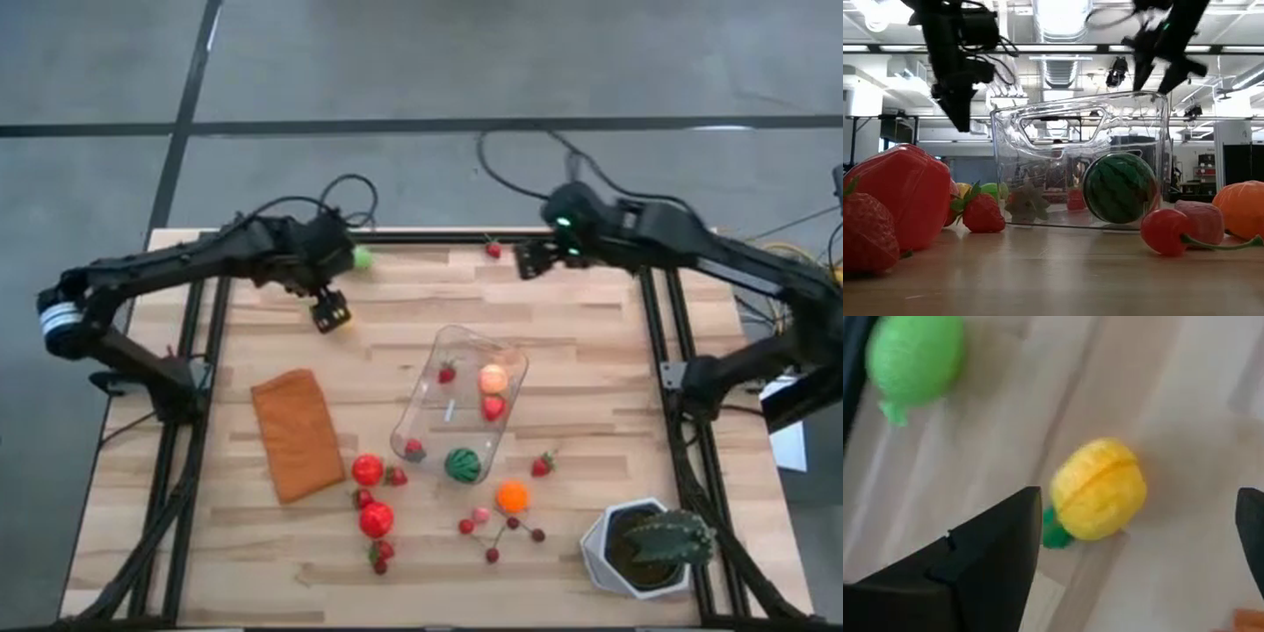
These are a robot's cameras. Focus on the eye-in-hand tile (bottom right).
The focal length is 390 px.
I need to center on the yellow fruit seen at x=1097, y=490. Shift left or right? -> left
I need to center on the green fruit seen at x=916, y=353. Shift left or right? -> left
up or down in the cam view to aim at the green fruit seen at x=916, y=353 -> up
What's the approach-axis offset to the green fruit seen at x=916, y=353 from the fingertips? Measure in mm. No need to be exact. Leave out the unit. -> 122
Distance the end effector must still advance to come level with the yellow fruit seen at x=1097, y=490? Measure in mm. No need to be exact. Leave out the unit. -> 86
